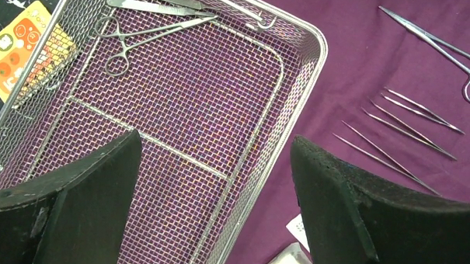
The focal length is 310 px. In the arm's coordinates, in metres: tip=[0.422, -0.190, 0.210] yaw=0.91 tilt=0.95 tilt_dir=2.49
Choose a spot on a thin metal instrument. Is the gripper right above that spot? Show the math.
Thin metal instrument: pixel (415, 29)
Going straight down, the gripper lands at: (218, 134)
Offset right in the picture ≈ 0.221 m
Offset up in the picture ≈ 0.118 m
Picture right, in the arm's axes = (cos(yaw), sin(yaw)) = (cos(0.91), sin(0.91)) = (0.614, 0.790)
Picture up, in the arm's axes = (-sin(yaw), cos(yaw)) = (-0.790, 0.614)
Move = offset right × picture right + offset up × picture up = 0.221 × (0.614, 0.790) + 0.118 × (-0.790, 0.614) = (0.042, 0.247) m
Goal = tip + move = (0.422, -0.190) + (0.042, 0.247) = (0.464, 0.057) m
Distance to move = √(0.042² + 0.247²) = 0.251 m
Lined up (within 0.02 m)? 0.251 ≥ 0.02, so no
